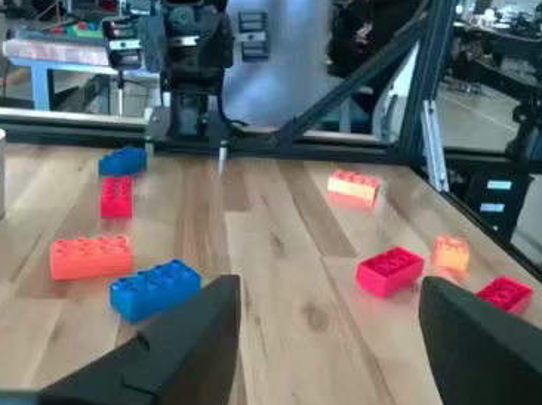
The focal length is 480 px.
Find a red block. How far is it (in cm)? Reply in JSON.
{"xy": [391, 269], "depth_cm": 43.5}
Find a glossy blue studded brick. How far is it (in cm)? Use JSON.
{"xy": [159, 287], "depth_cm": 37.0}
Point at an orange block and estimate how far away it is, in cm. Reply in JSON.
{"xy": [82, 257], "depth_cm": 39.7}
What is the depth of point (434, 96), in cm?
74.4
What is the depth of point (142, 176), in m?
0.617
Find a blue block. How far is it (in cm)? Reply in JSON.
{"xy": [125, 161], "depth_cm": 61.3}
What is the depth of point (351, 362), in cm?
34.8
